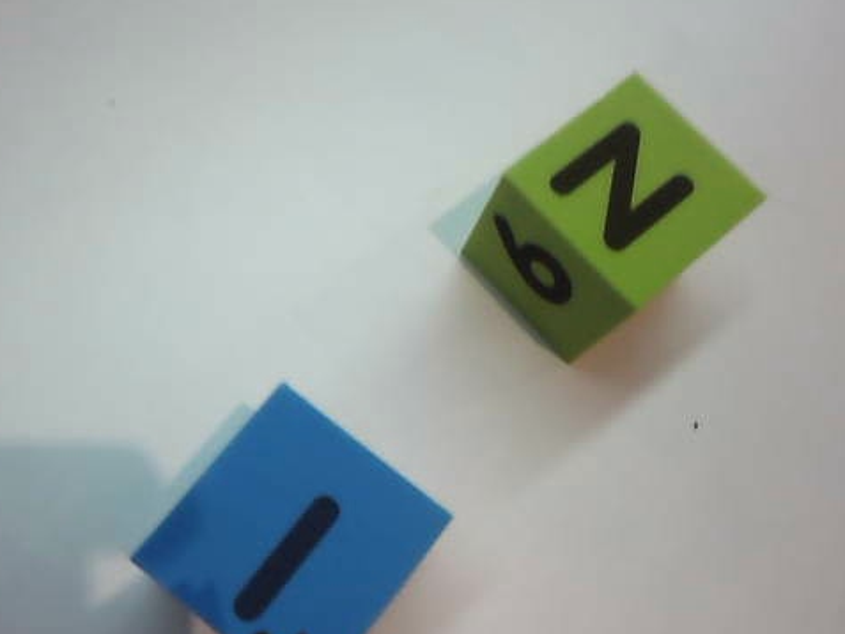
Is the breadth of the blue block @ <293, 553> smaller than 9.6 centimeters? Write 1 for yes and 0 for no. 1
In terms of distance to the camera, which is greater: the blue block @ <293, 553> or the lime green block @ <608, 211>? lime green block
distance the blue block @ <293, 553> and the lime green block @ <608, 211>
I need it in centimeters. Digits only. 11.5
